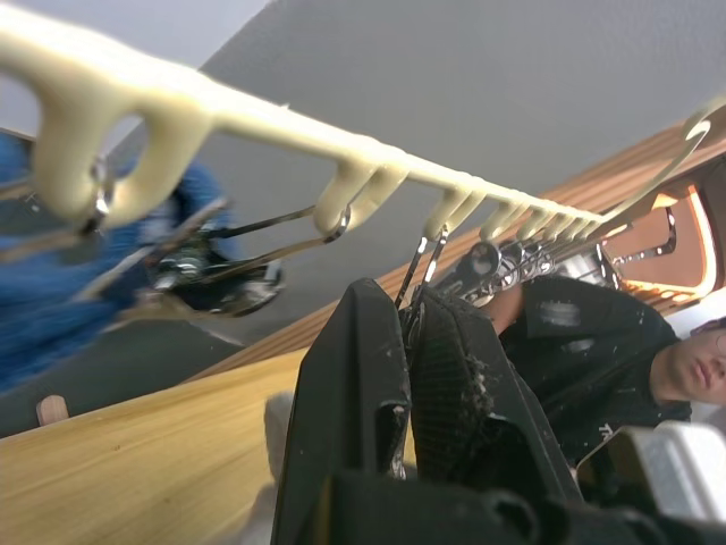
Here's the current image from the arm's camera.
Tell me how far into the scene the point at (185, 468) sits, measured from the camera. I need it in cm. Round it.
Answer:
I'd say 31 centimeters.
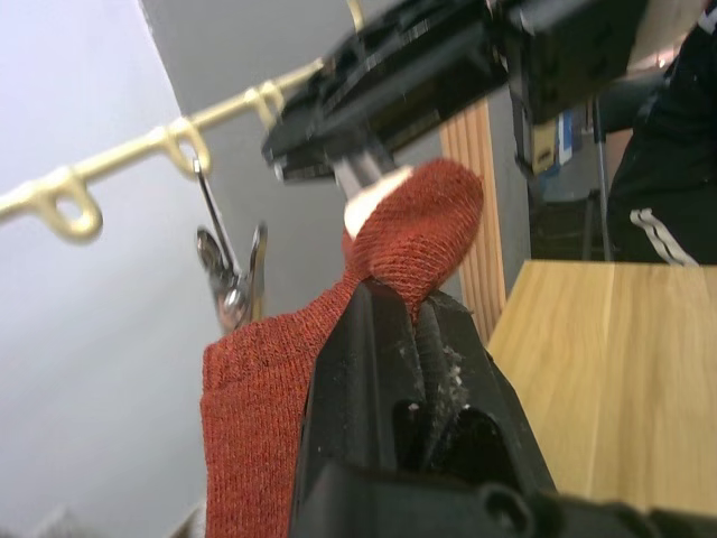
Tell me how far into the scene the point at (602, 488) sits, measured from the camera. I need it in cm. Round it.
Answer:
I'd say 28 centimeters.
